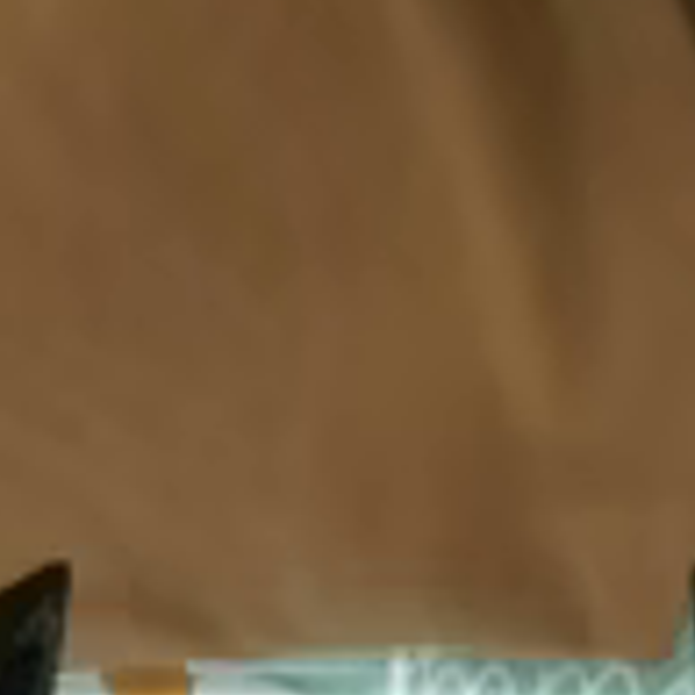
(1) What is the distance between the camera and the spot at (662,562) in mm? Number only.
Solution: 275
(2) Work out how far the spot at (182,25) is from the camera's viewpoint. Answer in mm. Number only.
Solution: 304
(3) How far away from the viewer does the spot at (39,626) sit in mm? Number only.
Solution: 181
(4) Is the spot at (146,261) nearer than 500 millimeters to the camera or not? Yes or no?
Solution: yes
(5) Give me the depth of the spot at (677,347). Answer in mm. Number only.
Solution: 257
